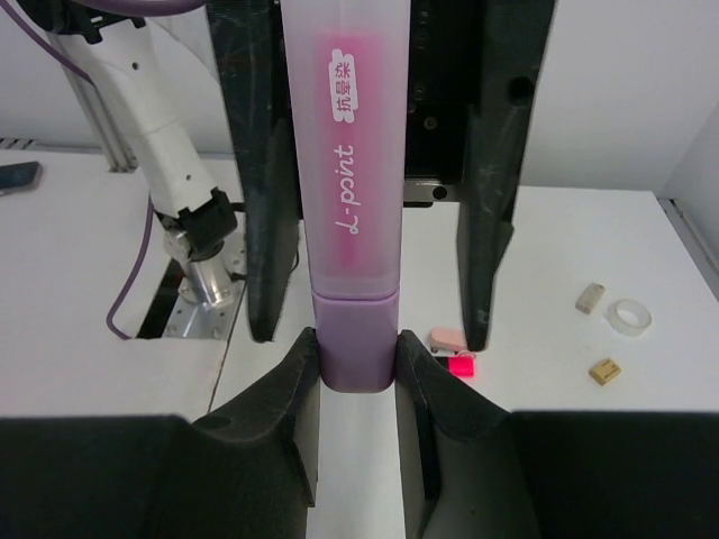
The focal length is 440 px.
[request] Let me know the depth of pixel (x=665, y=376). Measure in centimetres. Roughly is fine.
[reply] 55 cm
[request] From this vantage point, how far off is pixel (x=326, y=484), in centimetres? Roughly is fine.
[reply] 47 cm
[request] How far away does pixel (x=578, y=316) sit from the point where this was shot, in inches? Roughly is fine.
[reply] 24 in
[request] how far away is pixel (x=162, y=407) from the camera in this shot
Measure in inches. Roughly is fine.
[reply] 20 in
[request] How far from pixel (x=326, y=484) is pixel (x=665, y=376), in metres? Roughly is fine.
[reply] 0.44 m
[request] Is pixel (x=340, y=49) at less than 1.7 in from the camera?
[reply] Nope
